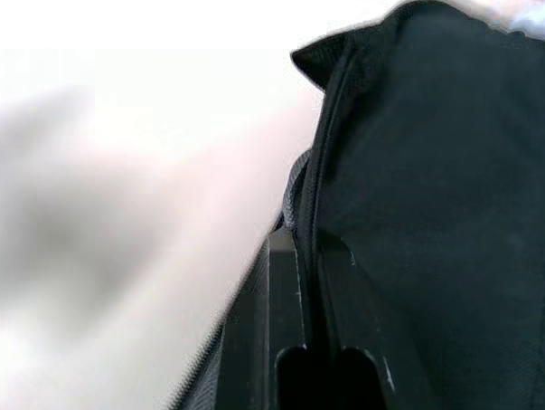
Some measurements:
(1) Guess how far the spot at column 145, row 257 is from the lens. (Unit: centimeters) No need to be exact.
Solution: It's 17 cm away.
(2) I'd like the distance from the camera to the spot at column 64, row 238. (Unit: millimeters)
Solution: 172 mm, roughly.
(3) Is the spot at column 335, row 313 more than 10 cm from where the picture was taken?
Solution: no
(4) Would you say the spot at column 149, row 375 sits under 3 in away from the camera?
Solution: no
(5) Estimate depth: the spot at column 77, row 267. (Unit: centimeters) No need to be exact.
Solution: Its depth is about 17 cm.
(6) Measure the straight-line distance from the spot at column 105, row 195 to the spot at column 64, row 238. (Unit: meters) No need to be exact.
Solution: 0.03 m or so.
